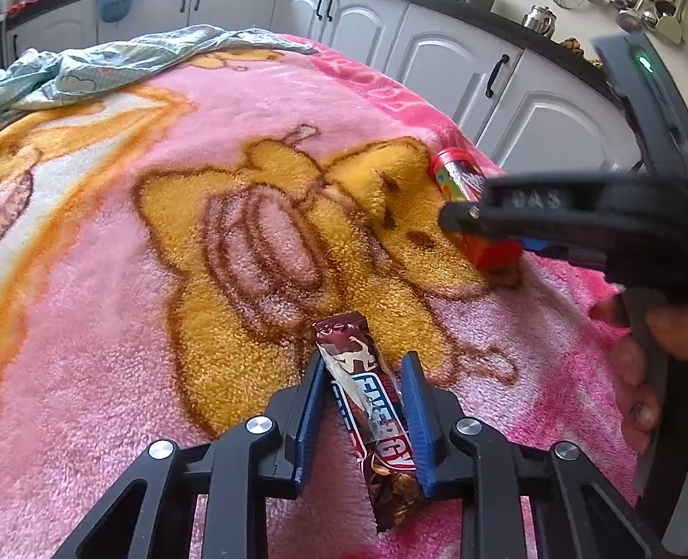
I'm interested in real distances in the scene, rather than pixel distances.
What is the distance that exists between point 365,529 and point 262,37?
0.60m

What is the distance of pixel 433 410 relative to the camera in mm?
87

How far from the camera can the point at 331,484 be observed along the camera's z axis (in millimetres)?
93

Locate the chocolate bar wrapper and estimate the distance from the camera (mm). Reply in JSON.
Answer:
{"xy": [369, 418], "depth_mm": 102}

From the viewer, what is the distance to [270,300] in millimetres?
132

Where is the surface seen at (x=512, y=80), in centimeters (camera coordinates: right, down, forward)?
(39.6, -48.6, 60.2)

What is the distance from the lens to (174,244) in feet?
0.45

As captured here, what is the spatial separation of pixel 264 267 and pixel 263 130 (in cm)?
13.1

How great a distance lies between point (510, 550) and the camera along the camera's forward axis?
0.120ft

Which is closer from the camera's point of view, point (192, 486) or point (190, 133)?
point (192, 486)

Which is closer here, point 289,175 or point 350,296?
point 350,296

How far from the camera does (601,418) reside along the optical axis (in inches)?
5.06

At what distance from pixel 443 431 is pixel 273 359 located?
0.218ft

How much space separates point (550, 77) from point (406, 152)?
2.093ft

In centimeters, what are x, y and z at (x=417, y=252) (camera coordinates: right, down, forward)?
(4.0, -1.5, 17.3)

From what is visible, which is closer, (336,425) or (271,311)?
(336,425)

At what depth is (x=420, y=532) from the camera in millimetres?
86

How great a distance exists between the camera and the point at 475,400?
12.4cm

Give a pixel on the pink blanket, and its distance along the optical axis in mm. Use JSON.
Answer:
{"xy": [95, 322], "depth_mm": 105}
